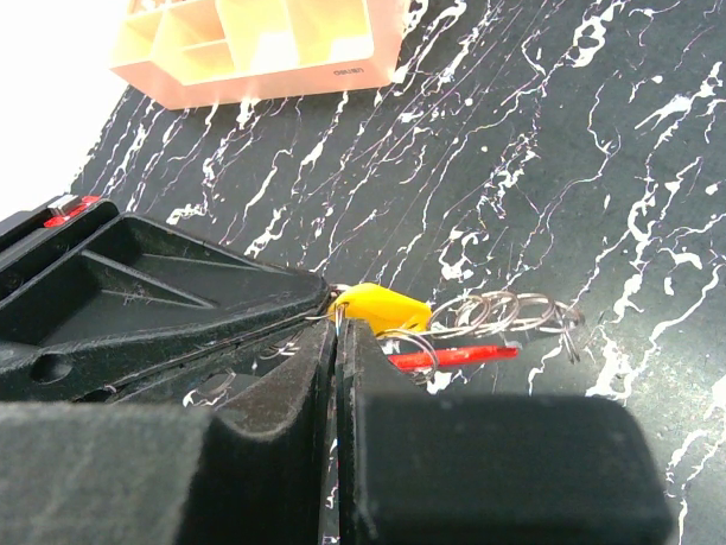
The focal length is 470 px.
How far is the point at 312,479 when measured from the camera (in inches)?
3.38

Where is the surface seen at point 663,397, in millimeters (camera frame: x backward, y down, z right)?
(-275, 74, 180)

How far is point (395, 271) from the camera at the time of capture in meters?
0.382

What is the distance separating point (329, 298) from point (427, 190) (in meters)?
0.254

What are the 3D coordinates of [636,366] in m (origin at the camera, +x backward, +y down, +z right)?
(-0.286, 0.058, 0.169)

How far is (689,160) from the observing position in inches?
11.86

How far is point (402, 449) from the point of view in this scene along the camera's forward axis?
0.121 feet

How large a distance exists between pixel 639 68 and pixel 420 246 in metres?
0.203

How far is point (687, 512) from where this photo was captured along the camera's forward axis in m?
0.029

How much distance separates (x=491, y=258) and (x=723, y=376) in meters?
0.156

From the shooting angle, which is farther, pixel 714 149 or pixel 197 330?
pixel 714 149

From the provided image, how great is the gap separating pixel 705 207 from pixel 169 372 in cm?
32.1

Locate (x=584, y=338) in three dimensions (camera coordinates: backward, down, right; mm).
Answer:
(-304, 44, 145)

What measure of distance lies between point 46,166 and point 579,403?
0.800 m

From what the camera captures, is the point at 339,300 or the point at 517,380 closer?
the point at 339,300

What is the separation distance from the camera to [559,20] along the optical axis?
14.66 inches

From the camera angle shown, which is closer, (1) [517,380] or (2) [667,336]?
(2) [667,336]

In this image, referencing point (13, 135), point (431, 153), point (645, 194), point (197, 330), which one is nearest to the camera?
point (197, 330)

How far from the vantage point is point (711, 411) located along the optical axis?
26.2 cm

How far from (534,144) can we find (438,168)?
7.7 cm

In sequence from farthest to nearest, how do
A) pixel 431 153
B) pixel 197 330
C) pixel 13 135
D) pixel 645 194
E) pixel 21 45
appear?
pixel 13 135 → pixel 21 45 → pixel 431 153 → pixel 645 194 → pixel 197 330

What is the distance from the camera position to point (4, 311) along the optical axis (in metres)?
0.129

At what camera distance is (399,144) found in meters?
0.414
